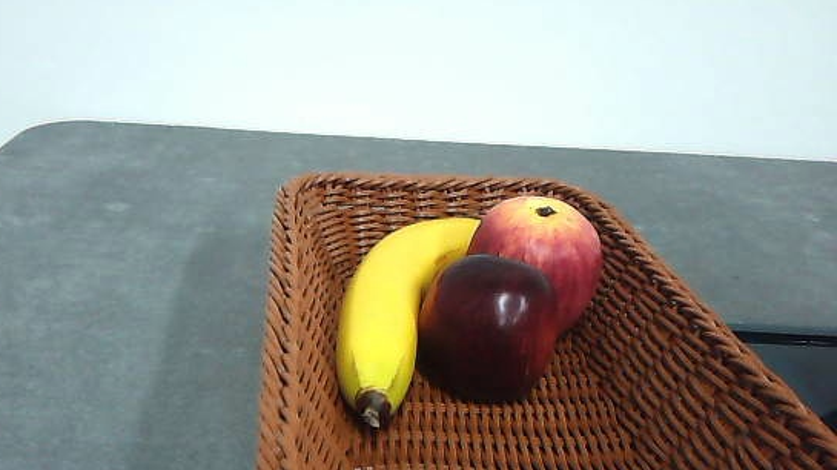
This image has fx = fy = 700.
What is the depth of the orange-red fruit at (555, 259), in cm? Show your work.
True size ≈ 6.7 cm
Endpoints: (496, 206), (593, 293)
Size in pixels = √((593 - 496)² + (293 - 206)²) = 130 px
Depth = focal length · true size / size in pixels = 700 · 6.7 / 130 = 36.1 cm
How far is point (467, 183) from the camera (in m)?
0.434
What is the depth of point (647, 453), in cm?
30.4
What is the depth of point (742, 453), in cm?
26.0
